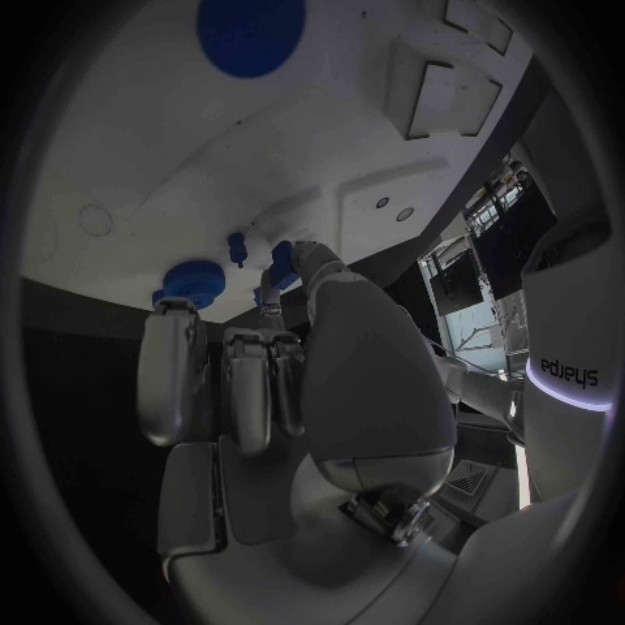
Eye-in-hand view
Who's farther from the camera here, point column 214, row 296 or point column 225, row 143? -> point column 214, row 296
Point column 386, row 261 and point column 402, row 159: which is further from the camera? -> point column 386, row 261
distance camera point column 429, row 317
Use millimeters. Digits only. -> 1207
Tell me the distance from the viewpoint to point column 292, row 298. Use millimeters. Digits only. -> 343
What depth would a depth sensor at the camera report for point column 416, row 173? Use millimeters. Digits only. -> 114
